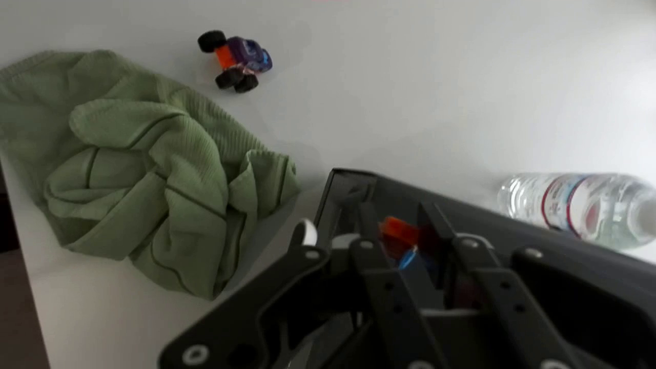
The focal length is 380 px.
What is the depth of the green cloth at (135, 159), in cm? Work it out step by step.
True size ≈ 20.3 cm
Edges: (91, 255), (172, 80)
Size in the image = sqrt((172 - 91)^2 + (255 - 80)^2) = 193 px
Distance from the camera = focal length * true size / size in the image = 380 * 20.3 / 193 = 40.0 cm
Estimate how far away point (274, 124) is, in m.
0.436
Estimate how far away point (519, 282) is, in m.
0.099
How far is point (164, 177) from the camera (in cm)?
39.4
